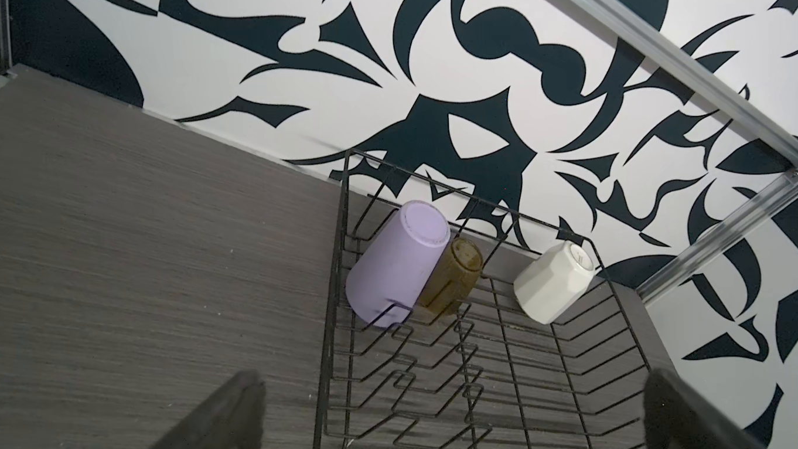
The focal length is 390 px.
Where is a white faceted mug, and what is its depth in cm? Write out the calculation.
Position in the image: (550, 283)
Opposite edges: (522, 309), (585, 253)
Span in the image = √((585 - 522)² + (309 - 253)²) = 84 px
Real span ≈ 12.7 cm
Depth = focal length × real span / span in the image = 390 × 12.7 / 84 = 59.0 cm
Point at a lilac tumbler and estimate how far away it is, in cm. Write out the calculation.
Position in the image: (390, 274)
Opposite edges: (364, 320), (429, 203)
Span in the image = √((429 - 364)² + (320 - 203)²) = 134 px
Real span ≈ 14.6 cm
Depth = focal length × real span / span in the image = 390 × 14.6 / 134 = 42.5 cm
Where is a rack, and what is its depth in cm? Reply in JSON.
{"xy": [437, 396], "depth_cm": 46.4}
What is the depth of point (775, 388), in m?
0.698
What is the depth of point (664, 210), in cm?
80.7
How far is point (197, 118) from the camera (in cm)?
56.3
